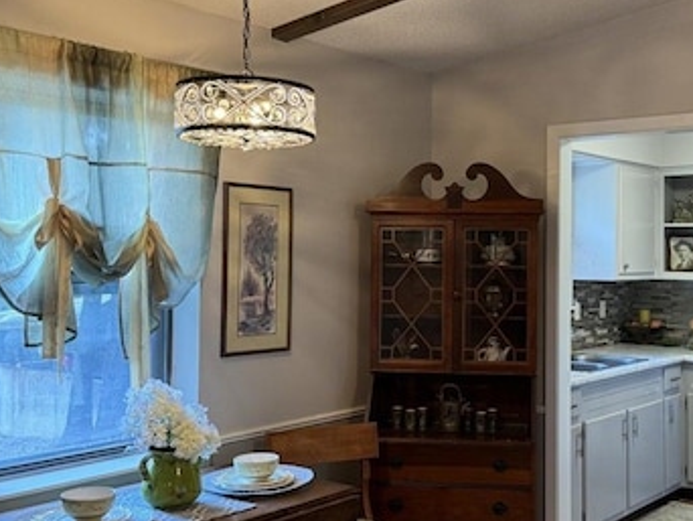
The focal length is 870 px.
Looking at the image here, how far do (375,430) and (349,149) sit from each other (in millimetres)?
1213

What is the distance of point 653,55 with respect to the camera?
3.50 meters

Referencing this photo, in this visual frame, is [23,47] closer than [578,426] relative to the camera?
Yes

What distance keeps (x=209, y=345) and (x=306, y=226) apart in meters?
0.67

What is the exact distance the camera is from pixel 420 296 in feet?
12.2

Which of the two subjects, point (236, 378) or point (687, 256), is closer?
point (236, 378)

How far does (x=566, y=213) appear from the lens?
3.80 m

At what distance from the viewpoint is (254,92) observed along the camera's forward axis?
227 cm

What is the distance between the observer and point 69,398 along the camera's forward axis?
10.2 ft

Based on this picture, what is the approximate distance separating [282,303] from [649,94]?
1.75 m

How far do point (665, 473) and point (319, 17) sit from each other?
10.8ft

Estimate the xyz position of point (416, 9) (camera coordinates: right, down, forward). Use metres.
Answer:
(0.28, -0.98, 3.37)

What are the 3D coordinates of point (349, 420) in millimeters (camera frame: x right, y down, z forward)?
(20, 696, 3814)

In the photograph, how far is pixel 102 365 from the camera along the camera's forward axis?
3185 millimetres

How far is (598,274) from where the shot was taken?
4.95 metres

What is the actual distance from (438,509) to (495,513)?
0.76ft

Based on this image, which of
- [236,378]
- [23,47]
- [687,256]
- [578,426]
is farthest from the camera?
[687,256]

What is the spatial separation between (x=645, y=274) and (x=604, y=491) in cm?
152

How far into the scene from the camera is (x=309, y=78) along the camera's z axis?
3.66 metres

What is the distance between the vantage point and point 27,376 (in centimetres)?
297

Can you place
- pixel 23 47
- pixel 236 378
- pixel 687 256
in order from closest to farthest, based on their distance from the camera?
pixel 23 47, pixel 236 378, pixel 687 256

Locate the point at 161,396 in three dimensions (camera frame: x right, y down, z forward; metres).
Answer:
(-0.55, 0.41, 2.71)

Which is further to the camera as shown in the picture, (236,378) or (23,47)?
(236,378)
